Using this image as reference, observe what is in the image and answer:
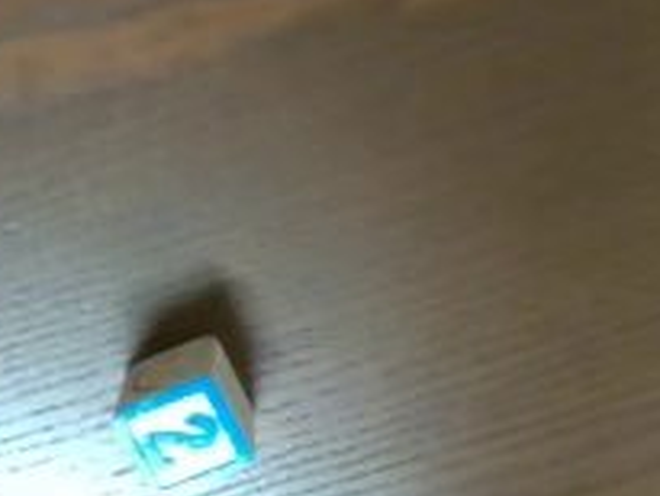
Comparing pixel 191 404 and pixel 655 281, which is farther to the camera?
pixel 655 281

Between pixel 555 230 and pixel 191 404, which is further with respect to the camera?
pixel 555 230

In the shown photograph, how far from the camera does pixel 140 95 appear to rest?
289 millimetres

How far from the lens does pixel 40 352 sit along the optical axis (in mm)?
307

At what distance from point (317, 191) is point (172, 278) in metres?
0.048

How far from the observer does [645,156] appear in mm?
303

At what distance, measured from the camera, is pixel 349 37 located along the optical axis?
0.288 m

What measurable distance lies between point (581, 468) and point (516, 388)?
37 mm

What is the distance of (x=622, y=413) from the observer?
1.072 ft

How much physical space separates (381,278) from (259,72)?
69 millimetres

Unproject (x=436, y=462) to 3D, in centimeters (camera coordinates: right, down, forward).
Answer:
(3.4, 6.7, 32.7)

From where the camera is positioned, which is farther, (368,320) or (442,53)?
(368,320)

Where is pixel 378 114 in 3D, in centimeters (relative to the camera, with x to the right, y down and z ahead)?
(1.4, -3.8, 29.5)

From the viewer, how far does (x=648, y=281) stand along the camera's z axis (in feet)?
1.031

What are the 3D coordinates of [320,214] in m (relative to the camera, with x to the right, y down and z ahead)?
(-0.002, -0.010, 0.302)

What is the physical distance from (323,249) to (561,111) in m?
0.080

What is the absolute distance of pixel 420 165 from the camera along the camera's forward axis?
0.983 feet

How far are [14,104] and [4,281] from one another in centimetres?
5.0

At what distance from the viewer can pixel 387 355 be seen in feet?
1.035

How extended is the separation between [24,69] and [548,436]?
0.190 metres

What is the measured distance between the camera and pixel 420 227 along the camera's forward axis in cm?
30.5
